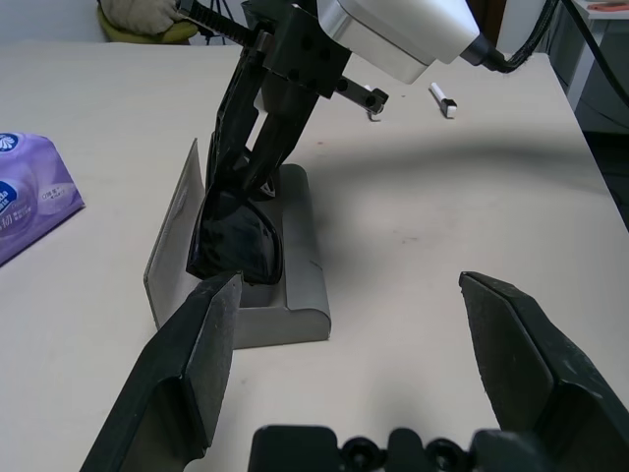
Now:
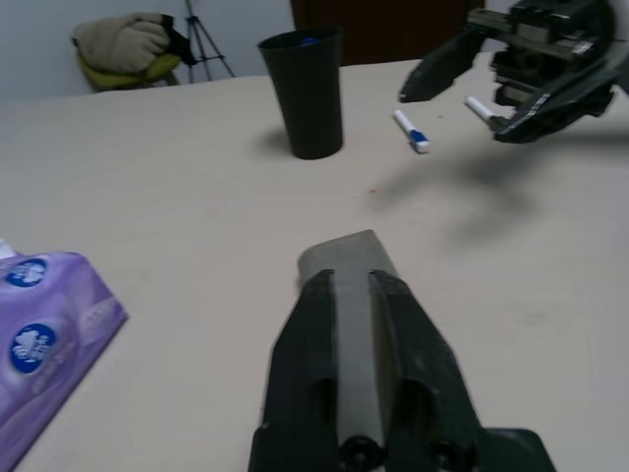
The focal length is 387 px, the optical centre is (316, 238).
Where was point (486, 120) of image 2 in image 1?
[439, 102]
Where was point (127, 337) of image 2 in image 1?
[79, 219]
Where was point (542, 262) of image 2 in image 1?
[434, 204]
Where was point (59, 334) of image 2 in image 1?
[19, 196]
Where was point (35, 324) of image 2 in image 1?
[0, 181]
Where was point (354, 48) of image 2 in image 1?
hidden
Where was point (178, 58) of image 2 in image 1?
[195, 28]
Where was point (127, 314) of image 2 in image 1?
[83, 203]
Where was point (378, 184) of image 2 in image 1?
[327, 138]
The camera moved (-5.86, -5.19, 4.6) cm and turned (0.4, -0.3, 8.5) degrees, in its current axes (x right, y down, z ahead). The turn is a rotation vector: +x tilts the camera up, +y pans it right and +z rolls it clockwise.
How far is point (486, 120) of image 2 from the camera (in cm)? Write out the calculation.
In image 1: (439, 102)
Lens distortion: small
With the camera's turn undone = (439, 102) rotated by (-0.4, 0.3, -8.5) degrees = (420, 88)
Parallax in x = 420 − 486 = -66 px
Pixels from centre = 420 − 316 = 104 px
Depth = (focal length × move right − pixels from centre × move ahead) ÷ parallax = (387 × (-5.86) − 104 × 4.6) ÷ (-66) = (-2267.82 − 478.4) ÷ (-66) = -2746.22 ÷ (-66) = 41.6 cm
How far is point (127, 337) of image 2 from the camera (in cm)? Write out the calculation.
In image 1: (79, 219)
Lens distortion: small
With the camera's turn undone = (79, 219) rotated by (-0.4, 0.3, -8.5) degrees = (82, 257)
Parallax in y = 257 − 337 = -80 px
Pixels from centre = 257 − 238 = 19 px
Depth = (focal length × move down − pixels from centre × move ahead) ÷ parallax = (387 × (-5.19) − 19 × 4.6) ÷ (-80) = (-2008.53 − 87.4) ÷ (-80) = -2095.93 ÷ (-80) = 26.2 cm
